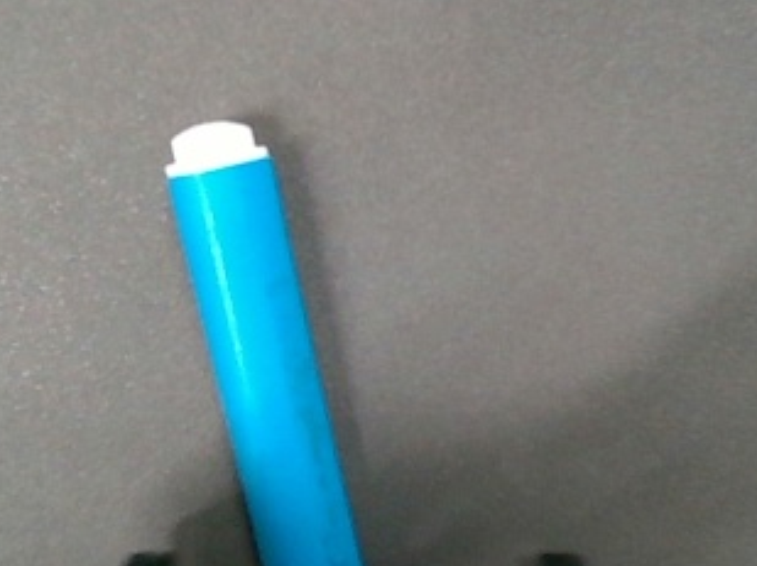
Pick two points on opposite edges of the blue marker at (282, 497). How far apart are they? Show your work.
Actual size ≈ 1.5 cm
Endpoints: (247, 506), (345, 484)
Apparent size = √((345 - 247)² + (506 - 484)²) = 100 px
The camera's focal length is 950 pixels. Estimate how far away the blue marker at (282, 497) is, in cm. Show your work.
Distance from the camera = focal length × actual size / apparent size = 950 × 1.5 / 100 = 14.2 cm
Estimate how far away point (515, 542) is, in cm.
15.5
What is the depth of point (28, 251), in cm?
15.0
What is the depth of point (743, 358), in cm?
14.9
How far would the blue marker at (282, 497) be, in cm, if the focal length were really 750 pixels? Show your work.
Distance from the camera = focal length × actual size / apparent size = 750 × 1.5 / 100 = 11.2 cm
